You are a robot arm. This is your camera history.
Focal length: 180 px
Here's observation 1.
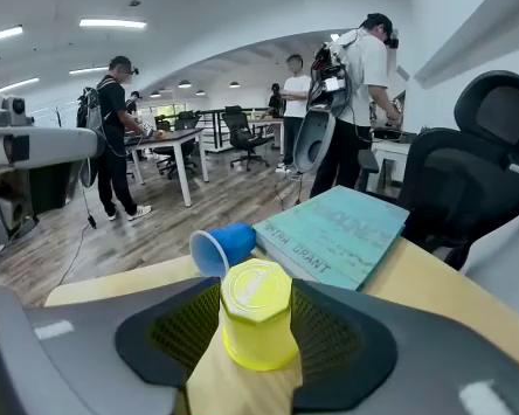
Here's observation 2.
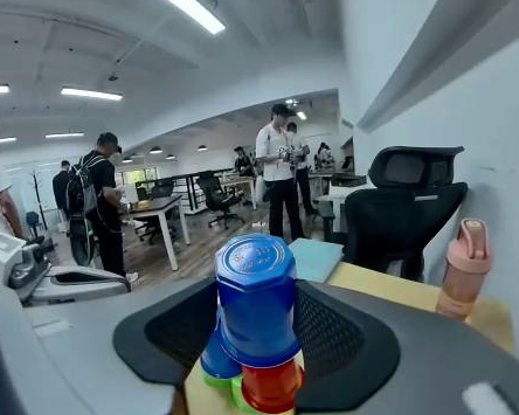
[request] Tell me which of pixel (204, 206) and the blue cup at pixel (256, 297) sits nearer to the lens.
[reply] blue cup at pixel (256, 297)
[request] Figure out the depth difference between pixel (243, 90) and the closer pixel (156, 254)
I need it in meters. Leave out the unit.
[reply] 0.60
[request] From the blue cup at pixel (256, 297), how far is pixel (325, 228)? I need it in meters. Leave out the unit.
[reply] 1.06
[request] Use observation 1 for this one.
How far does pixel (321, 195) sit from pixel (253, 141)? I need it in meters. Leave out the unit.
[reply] 2.68
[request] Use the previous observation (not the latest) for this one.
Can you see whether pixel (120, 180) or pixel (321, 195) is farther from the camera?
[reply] pixel (120, 180)
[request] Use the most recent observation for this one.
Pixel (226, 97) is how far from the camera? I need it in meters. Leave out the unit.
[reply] 3.00
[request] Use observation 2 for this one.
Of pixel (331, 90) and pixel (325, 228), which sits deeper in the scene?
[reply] pixel (331, 90)
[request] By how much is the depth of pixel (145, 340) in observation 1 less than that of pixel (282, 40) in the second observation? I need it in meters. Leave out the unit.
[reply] 2.22
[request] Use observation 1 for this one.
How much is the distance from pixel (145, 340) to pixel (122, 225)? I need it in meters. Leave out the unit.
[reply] 2.06
